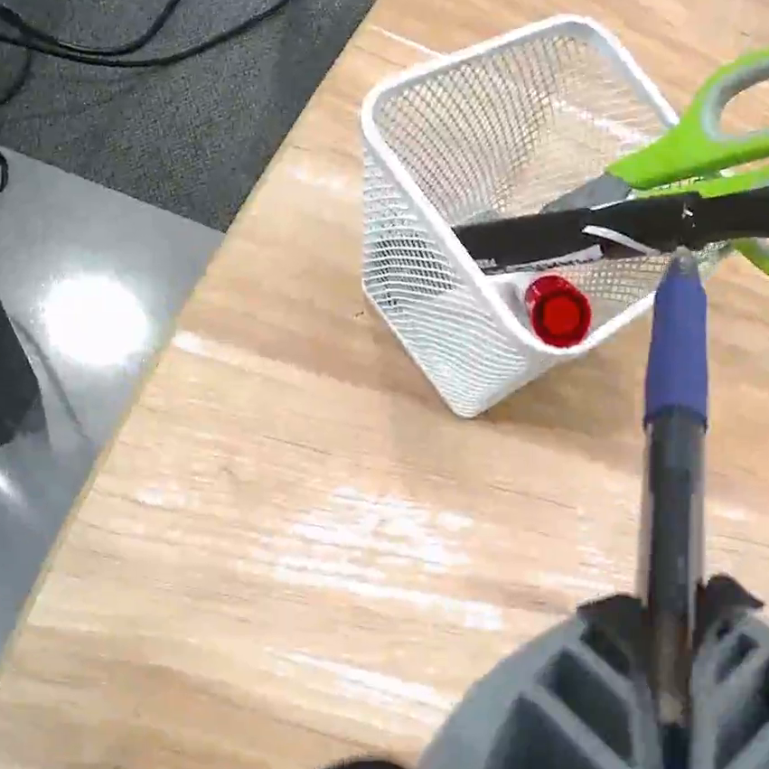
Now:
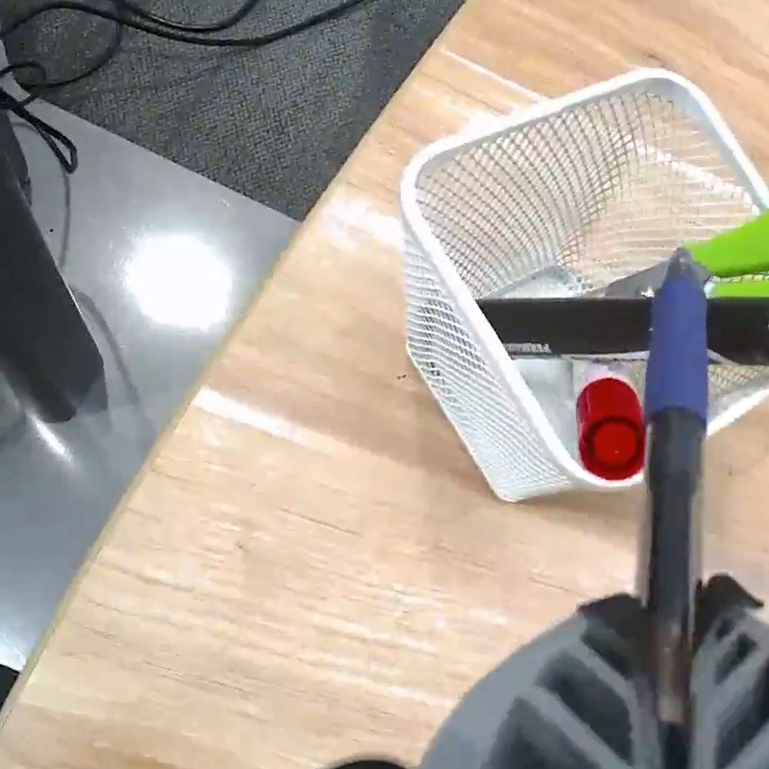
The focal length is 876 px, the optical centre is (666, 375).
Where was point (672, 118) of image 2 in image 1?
[590, 74]
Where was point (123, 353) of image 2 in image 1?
[57, 372]
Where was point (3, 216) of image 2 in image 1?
out of view
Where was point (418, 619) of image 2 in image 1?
[392, 525]
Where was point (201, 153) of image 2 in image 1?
[119, 172]
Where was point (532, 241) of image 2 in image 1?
[469, 182]
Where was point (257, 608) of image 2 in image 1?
[243, 523]
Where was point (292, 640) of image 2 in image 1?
[278, 550]
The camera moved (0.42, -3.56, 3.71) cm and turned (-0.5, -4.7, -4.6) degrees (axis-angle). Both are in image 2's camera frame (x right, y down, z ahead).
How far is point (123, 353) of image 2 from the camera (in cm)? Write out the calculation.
Match in image 1: (57, 372)
Lens distortion: too large to triangulate
Depth ~ 87.8 cm
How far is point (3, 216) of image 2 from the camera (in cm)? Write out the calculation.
Match in image 1: out of view, so can't triangulate
Depth ~ 52.3 cm
